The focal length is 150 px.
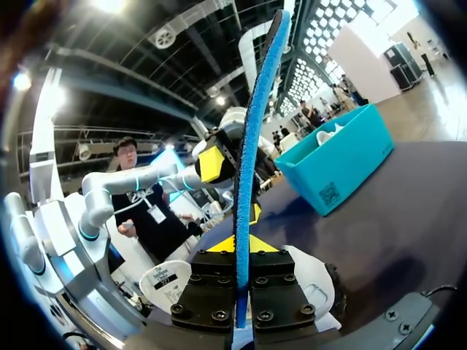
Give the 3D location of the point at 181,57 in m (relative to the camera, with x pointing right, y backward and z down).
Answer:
(-1.988, -3.454, -3.872)

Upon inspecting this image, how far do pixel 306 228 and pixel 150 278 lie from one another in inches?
12.70

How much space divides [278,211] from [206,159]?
1.368 feet

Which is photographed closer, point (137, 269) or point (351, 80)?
point (137, 269)

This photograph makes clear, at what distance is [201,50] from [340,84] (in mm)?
5500

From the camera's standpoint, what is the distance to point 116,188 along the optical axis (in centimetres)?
49.6

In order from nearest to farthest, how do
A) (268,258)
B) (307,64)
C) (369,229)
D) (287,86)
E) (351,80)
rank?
(268,258) < (369,229) < (351,80) < (307,64) < (287,86)

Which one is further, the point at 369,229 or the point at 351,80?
the point at 351,80

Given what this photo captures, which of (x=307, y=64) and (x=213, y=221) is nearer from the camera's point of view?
(x=213, y=221)

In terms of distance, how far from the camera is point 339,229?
23.9cm

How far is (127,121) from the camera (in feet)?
13.47

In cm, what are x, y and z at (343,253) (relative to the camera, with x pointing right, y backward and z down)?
(15.8, -18.5, 11.8)

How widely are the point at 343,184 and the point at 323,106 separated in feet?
23.82

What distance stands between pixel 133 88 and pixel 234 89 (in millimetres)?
4421

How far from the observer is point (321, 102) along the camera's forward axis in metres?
5.76

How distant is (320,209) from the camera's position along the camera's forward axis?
313 millimetres

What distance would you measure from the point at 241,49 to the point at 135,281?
22.578 ft

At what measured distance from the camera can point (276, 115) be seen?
23.089 ft

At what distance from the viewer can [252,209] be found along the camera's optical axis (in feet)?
0.73

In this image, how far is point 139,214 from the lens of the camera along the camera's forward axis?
0.88m

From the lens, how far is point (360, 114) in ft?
0.86

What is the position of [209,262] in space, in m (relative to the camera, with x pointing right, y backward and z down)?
(-0.019, -0.075, 0.046)

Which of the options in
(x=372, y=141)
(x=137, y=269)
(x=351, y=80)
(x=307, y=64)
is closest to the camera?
(x=372, y=141)
